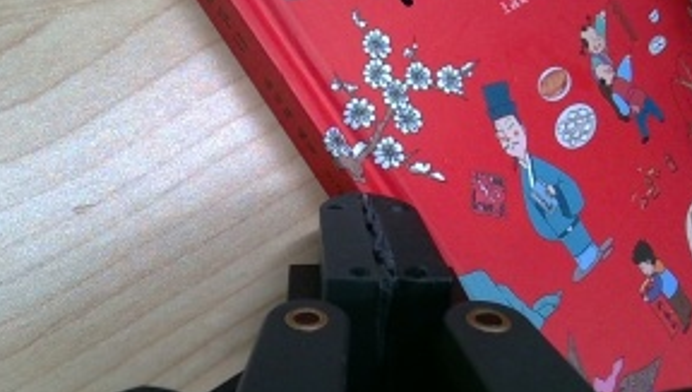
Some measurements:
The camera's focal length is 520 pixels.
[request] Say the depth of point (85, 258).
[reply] 8.8 centimetres
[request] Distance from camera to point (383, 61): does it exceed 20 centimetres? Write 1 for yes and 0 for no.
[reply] 0
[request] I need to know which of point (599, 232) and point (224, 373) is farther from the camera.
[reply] Point (599, 232)
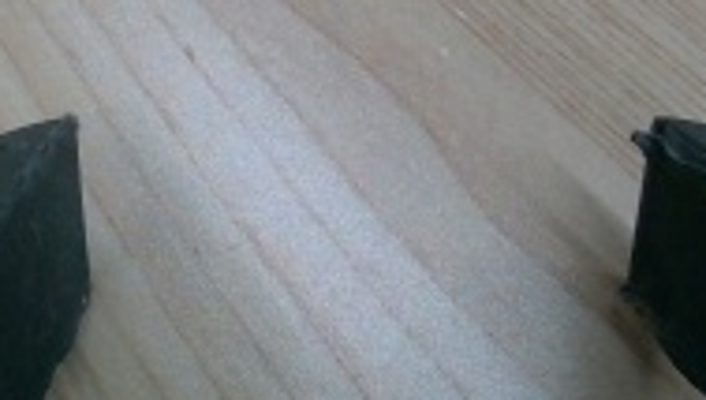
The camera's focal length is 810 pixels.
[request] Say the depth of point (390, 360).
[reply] 10.2 centimetres
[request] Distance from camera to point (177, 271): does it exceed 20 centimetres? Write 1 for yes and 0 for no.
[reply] 0
